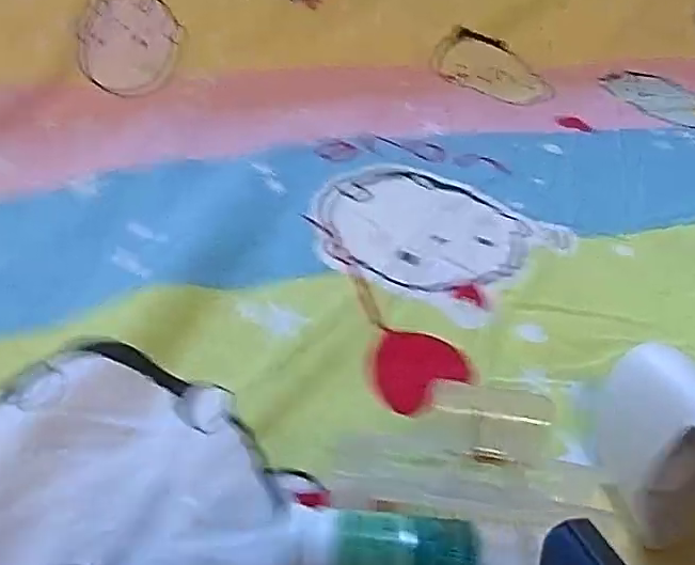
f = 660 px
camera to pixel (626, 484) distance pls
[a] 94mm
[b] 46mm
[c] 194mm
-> [c]
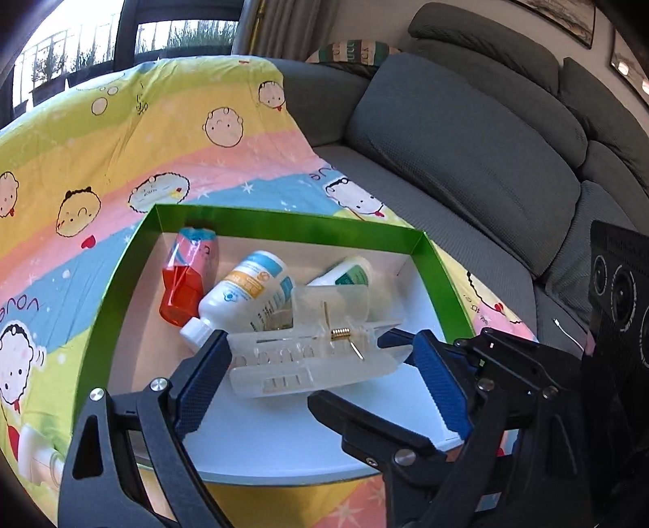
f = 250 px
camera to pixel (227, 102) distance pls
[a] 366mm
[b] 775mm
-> [a]
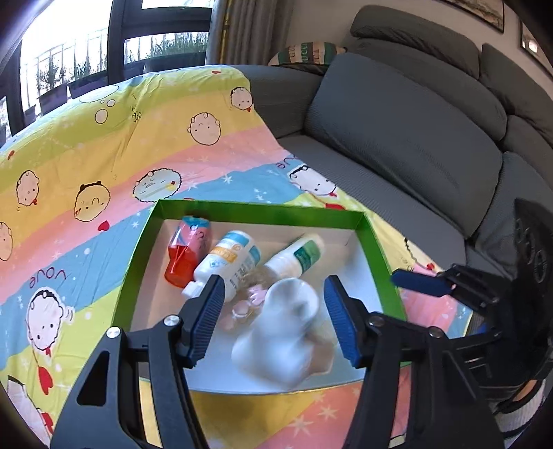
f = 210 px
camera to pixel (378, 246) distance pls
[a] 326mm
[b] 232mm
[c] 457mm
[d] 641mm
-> [b]
